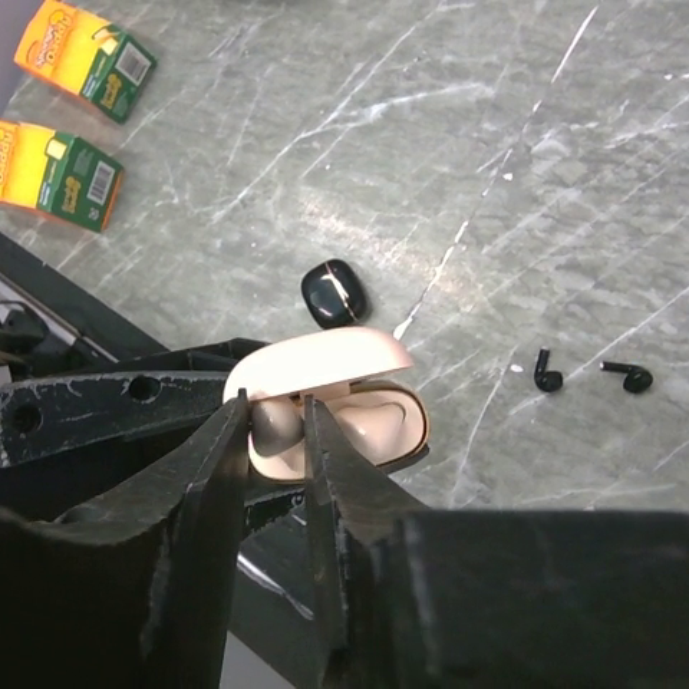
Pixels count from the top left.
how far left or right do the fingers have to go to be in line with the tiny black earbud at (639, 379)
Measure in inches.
9.0 in right.
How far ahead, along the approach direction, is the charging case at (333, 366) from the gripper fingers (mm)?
7 mm.
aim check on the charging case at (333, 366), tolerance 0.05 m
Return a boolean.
True
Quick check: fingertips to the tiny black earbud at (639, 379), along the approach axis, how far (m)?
0.135 m.
